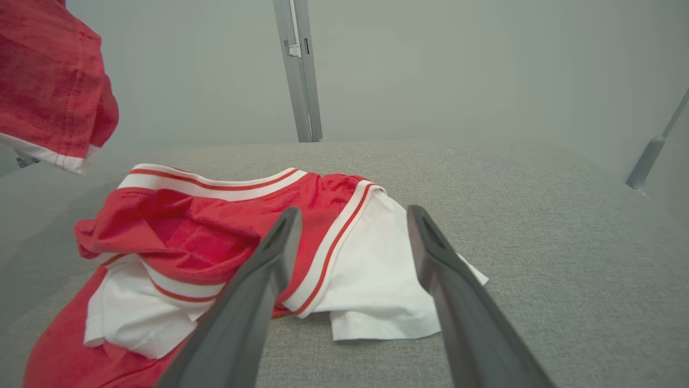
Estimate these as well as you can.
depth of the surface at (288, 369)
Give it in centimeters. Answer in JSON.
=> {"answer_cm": 16.8}
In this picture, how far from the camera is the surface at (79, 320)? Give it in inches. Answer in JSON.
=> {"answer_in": 6.9}
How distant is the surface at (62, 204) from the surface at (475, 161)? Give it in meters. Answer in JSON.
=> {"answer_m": 0.560}
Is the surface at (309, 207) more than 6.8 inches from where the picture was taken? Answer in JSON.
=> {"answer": true}
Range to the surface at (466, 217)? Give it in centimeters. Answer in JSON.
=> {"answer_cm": 27.0}
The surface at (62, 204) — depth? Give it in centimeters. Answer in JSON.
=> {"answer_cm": 33.5}
